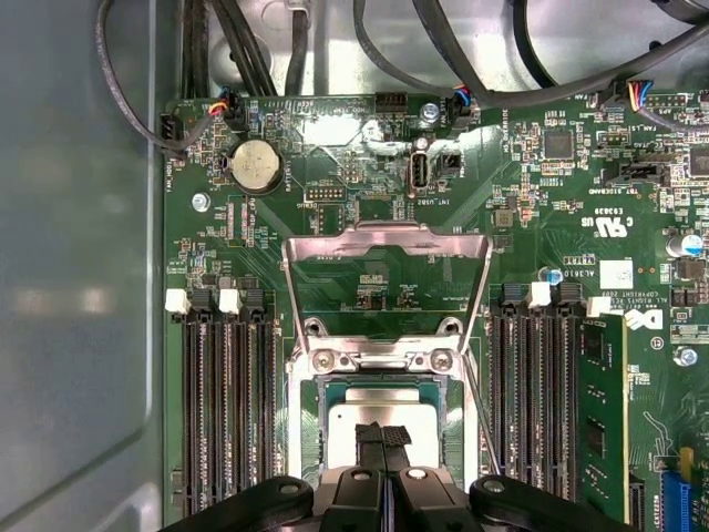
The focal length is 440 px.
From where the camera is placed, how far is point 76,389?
132 mm

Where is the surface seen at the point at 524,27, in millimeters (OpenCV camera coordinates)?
(72, -104, 184)

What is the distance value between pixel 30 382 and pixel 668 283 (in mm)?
221

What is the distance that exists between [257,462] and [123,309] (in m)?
0.08

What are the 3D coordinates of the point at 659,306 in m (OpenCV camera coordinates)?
(0.122, 0.014, 0.174)

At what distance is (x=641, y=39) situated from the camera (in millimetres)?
190

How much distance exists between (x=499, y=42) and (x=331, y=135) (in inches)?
3.43

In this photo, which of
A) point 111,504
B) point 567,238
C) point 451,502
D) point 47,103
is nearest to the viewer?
point 451,502

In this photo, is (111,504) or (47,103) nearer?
(47,103)

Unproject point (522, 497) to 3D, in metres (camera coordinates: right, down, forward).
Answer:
(0.038, 0.052, 0.100)

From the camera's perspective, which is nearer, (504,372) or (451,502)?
(451,502)

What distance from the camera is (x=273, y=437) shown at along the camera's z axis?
0.582ft

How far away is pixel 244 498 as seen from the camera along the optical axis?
0.10 metres

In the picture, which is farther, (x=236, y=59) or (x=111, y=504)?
(x=236, y=59)

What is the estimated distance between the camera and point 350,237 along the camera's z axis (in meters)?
0.12

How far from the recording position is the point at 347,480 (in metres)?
0.11

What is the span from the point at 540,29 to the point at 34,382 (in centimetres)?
22.9

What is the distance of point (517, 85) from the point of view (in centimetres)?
19.1

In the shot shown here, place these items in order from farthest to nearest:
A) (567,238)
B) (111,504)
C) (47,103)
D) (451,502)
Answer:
(567,238)
(111,504)
(47,103)
(451,502)

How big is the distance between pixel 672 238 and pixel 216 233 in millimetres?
184

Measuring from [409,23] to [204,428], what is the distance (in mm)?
196

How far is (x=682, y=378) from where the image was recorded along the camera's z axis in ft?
0.57

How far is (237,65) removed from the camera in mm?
194
